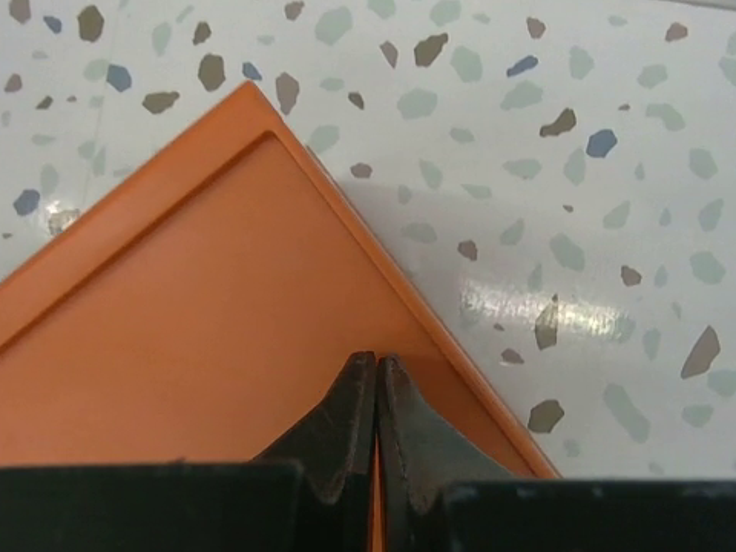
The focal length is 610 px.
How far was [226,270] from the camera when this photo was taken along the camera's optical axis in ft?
0.514

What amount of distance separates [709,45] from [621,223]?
0.095 metres

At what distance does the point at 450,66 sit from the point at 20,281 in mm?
219

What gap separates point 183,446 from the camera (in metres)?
0.159

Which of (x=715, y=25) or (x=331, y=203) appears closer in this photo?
(x=331, y=203)

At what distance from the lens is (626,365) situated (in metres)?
0.287

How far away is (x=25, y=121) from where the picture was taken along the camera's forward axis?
321 millimetres

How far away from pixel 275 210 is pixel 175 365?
0.158 ft

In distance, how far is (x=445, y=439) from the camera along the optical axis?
0.089m

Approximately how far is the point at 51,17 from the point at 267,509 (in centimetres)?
36.2

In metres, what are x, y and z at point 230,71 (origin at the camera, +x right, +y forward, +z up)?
(-0.070, 0.310, 0.104)

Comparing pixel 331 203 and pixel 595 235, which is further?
pixel 595 235

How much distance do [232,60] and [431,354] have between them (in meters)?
0.221

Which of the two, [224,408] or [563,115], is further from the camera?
[563,115]

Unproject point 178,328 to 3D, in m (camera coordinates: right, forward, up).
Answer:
(-0.049, 0.158, -0.014)

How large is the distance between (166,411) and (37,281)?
0.156ft

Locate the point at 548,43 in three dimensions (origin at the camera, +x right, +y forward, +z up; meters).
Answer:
(0.088, 0.295, 0.114)

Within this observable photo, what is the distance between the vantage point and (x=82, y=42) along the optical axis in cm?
31.9

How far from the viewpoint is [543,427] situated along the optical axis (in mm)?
290

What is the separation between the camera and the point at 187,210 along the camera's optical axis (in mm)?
157

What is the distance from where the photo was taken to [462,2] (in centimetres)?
29.9
